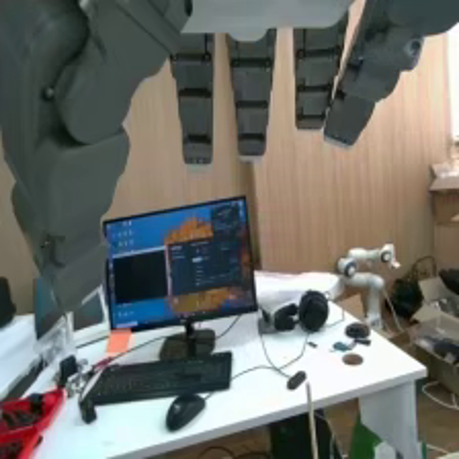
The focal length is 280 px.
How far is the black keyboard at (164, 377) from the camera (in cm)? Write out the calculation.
Real size: about 43.0 cm
Endpoints: (96, 386), (230, 370)
Size in the image = sqrt((230 - 96)^2 + (386 - 370)^2) = 135 px
Depth = focal length * real size / size in the image = 280 * 43.0 / 135 = 89.2 cm
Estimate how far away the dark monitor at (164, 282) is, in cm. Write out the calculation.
Real size: about 54.7 cm
Endpoints: (106, 290), (253, 270)
Size in the image = sqrt((253 - 106)^2 + (290 - 270)^2) = 148 px
Depth = focal length * real size / size in the image = 280 * 54.7 / 148 = 103.5 cm
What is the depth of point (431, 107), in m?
2.890
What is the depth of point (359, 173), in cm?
277.2
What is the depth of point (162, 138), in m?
2.646
